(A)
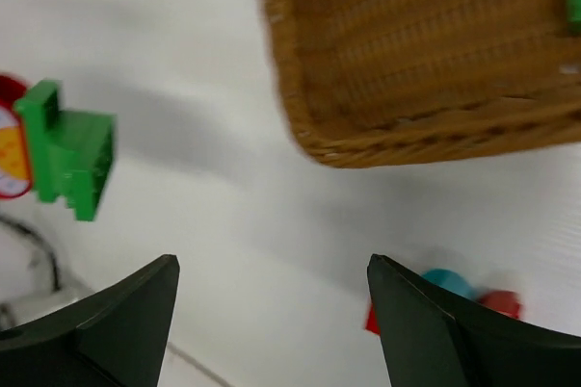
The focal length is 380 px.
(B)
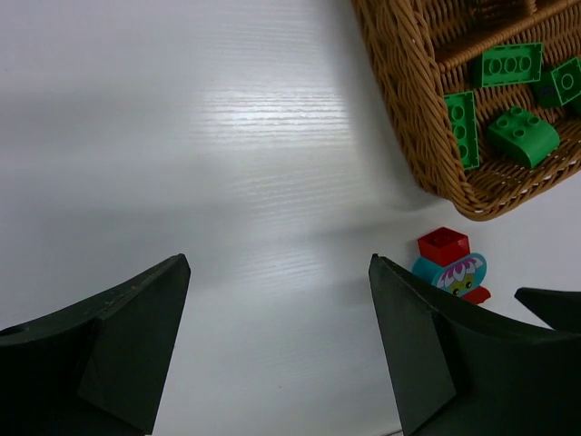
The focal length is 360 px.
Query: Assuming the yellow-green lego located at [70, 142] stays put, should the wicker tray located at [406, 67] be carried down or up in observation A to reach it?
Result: down
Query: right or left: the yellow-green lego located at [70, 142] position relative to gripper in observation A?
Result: left
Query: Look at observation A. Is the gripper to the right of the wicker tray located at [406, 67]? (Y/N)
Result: N
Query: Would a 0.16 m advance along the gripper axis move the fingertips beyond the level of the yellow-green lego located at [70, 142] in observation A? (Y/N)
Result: Y
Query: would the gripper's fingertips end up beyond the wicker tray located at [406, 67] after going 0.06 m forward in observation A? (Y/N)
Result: N
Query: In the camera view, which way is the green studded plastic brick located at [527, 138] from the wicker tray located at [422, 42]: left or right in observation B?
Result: right
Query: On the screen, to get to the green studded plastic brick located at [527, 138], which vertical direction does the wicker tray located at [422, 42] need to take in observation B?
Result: down
